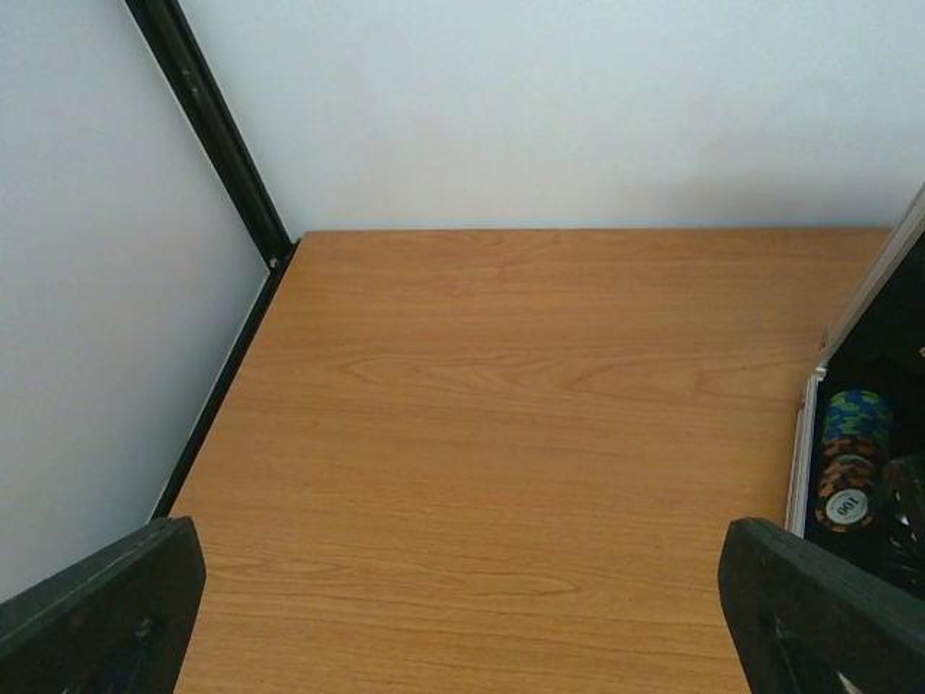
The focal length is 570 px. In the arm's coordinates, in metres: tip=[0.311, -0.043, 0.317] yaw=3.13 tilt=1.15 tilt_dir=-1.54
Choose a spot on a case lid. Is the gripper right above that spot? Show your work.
Case lid: pixel (911, 227)
Spot straight below the gripper: below the image
Gap right in the image ≈ 0.215 m
Gap up in the image ≈ 0.192 m
Image right, in the arm's axes = (cos(yaw), sin(yaw)) = (cos(3.13), sin(3.13)) = (-1.000, 0.012)
Image up, in the arm's axes = (-sin(yaw), cos(yaw)) = (-0.012, -1.000)
Move = gap right × image right + gap up × image up = 0.215 × (-1.000, 0.012) + 0.192 × (-0.012, -1.000) = (-0.217, -0.189) m
Goal = tip + move = (0.311, -0.043) + (-0.217, -0.189) = (0.094, -0.232) m
Length of the move = √((-0.217)² + (-0.189)²) = 0.288 m
Lined up (within 0.02 m)? 0.288 ≥ 0.02, so no
